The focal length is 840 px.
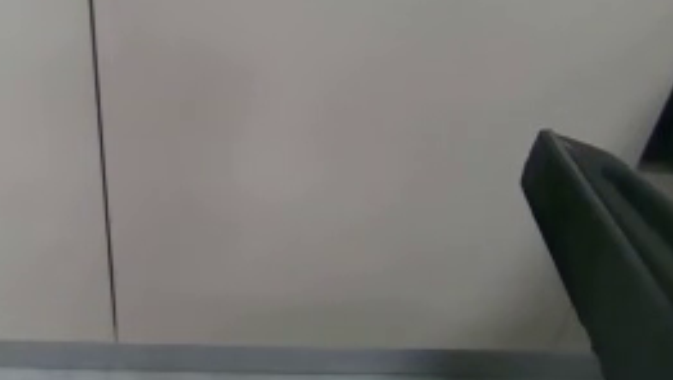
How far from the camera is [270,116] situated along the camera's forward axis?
577 mm

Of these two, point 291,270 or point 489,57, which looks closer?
point 489,57

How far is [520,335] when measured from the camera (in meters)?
0.764

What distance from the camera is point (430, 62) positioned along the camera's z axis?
563 mm

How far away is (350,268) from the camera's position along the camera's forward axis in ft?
2.253

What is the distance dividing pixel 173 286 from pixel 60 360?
0.708ft

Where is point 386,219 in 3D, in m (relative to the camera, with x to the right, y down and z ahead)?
(0.034, 0.023, 0.655)

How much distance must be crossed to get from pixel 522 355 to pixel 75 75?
546 mm

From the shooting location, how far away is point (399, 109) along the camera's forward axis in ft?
1.922

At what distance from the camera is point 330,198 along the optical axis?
0.634 meters

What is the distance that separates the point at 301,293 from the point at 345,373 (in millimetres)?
191

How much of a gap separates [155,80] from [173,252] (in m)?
0.163

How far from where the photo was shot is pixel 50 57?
0.520m

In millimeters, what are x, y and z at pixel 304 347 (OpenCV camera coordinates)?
(-34, 153, 829)

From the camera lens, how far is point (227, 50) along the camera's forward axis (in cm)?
53.5

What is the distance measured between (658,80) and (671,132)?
0.168 ft

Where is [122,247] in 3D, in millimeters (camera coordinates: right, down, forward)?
(-167, 45, 642)

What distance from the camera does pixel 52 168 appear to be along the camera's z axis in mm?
581

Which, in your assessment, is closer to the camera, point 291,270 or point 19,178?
point 19,178

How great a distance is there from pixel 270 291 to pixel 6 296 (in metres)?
0.220
